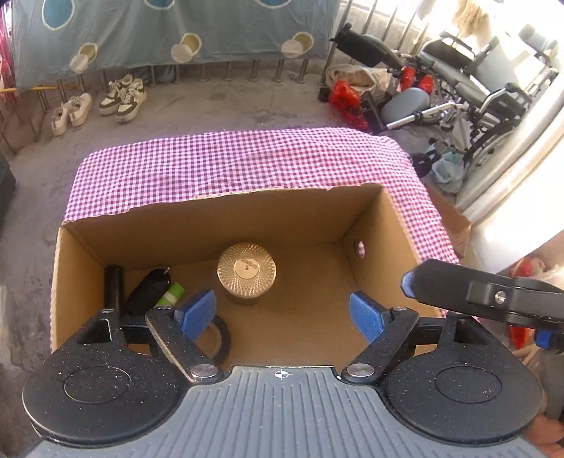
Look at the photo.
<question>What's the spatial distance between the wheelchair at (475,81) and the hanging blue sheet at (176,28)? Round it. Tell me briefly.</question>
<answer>Around 1.58 metres.</answer>
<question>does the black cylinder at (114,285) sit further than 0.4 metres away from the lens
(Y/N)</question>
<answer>N</answer>
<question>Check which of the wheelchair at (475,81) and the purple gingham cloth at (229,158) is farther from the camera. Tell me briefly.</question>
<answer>The wheelchair, by depth.</answer>
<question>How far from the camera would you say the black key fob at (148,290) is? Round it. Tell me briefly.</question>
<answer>Its depth is about 0.24 metres.</answer>
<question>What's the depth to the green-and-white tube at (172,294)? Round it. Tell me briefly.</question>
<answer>Roughly 0.25 metres.</answer>
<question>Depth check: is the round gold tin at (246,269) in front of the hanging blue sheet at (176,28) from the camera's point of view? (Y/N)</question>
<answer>Y</answer>
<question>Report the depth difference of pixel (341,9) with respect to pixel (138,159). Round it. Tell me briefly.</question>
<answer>0.65 metres farther.</answer>
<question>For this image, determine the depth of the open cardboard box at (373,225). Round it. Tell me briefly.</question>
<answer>It's about 0.26 metres away.</answer>
